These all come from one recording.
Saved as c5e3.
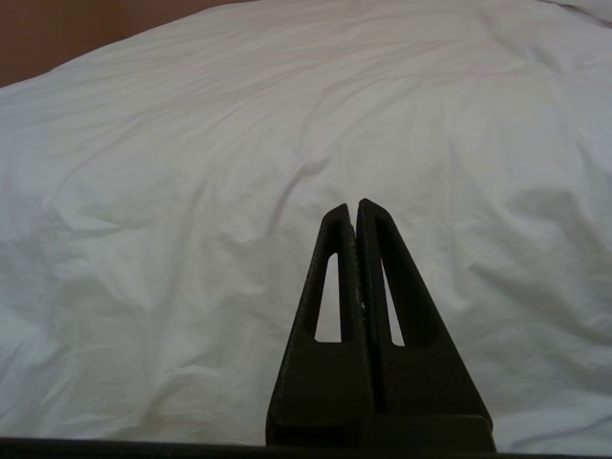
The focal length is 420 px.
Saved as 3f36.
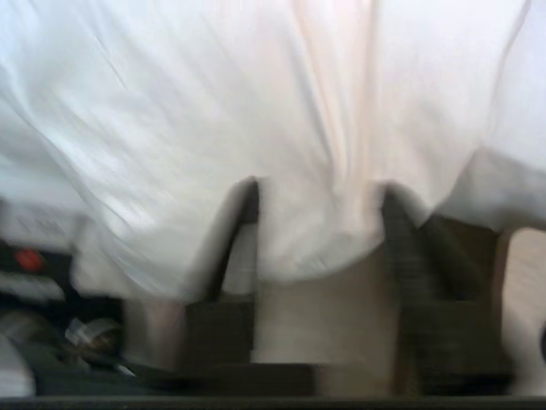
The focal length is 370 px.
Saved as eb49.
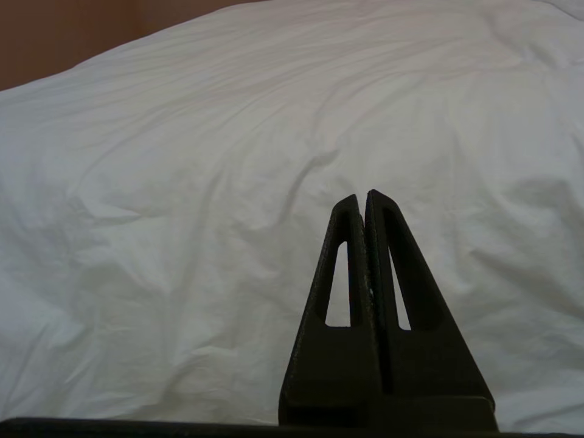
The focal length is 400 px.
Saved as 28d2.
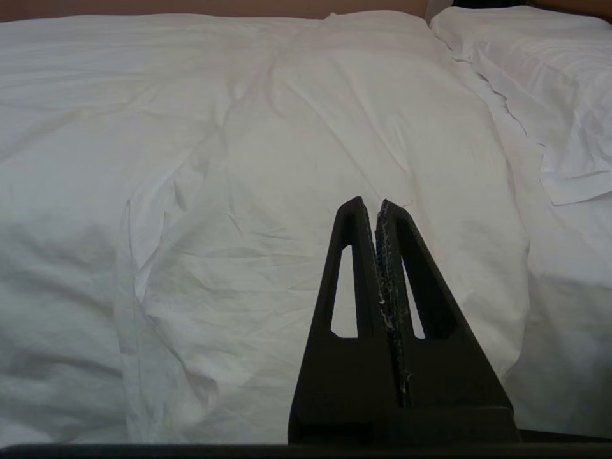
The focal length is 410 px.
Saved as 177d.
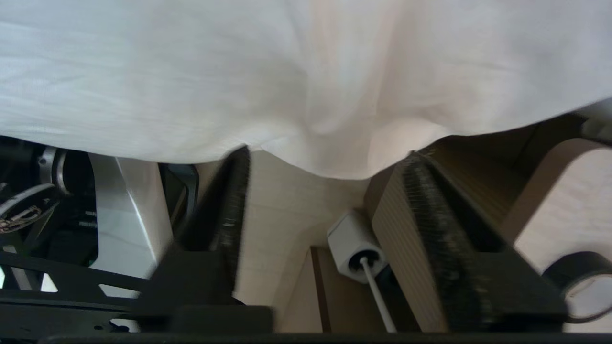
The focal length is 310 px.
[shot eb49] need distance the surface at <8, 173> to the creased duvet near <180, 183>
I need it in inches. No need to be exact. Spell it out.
nine inches
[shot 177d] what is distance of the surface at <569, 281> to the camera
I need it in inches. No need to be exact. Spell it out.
nine inches
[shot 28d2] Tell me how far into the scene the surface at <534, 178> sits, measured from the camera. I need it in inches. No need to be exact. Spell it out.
eighteen inches
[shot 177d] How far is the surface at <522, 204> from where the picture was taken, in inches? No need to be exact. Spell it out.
nine inches
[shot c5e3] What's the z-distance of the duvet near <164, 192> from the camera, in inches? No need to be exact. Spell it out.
eighteen inches
